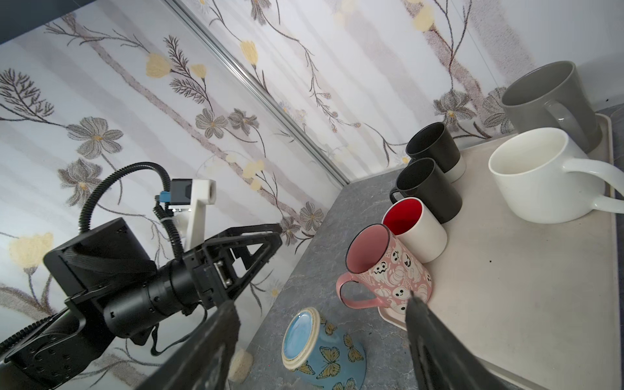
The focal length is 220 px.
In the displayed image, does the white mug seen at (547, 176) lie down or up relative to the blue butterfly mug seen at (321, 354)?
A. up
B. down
A
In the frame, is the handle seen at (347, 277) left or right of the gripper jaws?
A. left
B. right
B
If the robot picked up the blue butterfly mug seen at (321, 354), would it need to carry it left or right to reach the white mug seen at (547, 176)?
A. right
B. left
A
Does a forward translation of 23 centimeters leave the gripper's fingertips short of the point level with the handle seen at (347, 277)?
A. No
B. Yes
A
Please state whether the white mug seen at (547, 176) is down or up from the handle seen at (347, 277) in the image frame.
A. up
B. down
A
